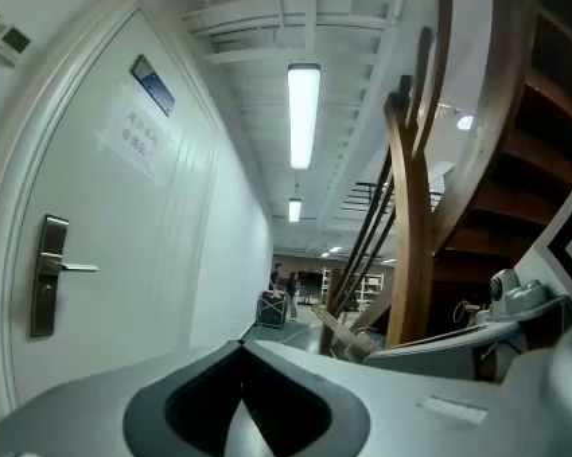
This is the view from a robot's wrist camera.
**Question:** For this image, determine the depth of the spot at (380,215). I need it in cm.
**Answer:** 151 cm or so.

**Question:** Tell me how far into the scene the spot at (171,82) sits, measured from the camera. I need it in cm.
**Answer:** Its depth is about 72 cm.

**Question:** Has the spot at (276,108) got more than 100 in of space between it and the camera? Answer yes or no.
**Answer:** no

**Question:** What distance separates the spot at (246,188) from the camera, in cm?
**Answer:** Around 216 cm.

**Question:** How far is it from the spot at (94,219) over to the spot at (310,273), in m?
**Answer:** Around 3.88 m.

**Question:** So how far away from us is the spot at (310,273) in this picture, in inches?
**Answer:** Depth: 159 in.

